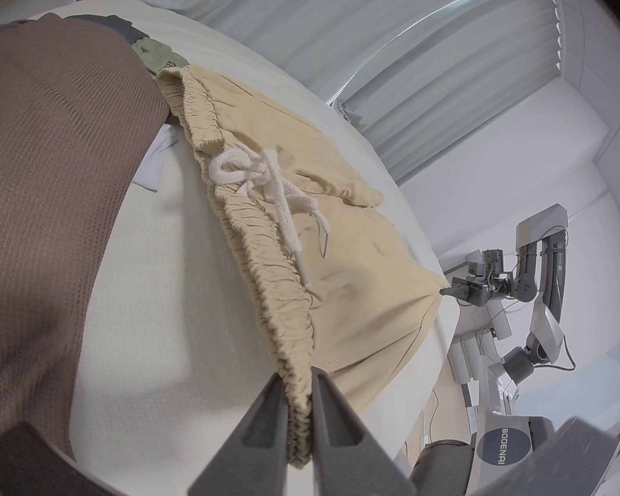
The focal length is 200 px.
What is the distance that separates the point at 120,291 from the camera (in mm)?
78

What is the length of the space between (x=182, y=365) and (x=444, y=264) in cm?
277.2

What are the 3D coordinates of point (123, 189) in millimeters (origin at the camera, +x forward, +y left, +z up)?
(89, 110, 38)

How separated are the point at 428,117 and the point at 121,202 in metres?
2.077

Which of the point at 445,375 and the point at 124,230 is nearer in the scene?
the point at 124,230

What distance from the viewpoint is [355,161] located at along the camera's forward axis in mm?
627

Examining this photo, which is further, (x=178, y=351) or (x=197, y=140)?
(x=197, y=140)

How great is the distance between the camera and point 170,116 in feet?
0.486

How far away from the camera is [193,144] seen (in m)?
0.129

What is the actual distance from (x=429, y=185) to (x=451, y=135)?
1.842 ft

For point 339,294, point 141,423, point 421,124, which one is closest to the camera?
point 141,423

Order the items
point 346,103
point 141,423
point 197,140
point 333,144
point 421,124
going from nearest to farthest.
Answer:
point 141,423 → point 197,140 → point 333,144 → point 346,103 → point 421,124

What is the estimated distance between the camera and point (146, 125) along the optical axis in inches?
4.40

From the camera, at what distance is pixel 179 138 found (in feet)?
0.529

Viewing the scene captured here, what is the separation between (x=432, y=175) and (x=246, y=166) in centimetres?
235.7

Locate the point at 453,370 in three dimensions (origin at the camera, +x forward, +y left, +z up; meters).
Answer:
(1.811, -1.725, -1.397)

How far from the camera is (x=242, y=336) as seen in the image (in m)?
0.118

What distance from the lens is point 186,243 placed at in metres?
0.122

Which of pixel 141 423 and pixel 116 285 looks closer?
pixel 141 423

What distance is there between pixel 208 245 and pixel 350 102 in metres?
1.576

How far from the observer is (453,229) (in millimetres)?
1847

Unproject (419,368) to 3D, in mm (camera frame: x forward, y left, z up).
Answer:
(280, -189, -199)

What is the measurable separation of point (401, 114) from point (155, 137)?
1.823 m
